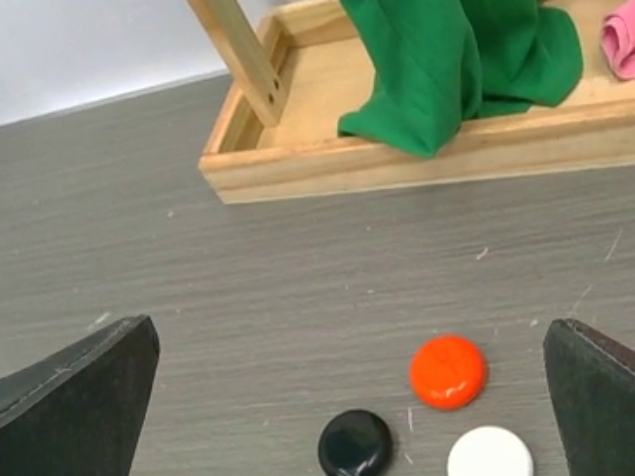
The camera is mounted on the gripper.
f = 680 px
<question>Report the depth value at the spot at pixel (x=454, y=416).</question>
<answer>16.8 inches</answer>
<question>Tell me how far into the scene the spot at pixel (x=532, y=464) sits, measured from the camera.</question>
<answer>14.8 inches</answer>
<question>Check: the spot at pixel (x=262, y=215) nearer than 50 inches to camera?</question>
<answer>Yep</answer>
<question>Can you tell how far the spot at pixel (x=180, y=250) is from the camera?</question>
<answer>24.7 inches</answer>
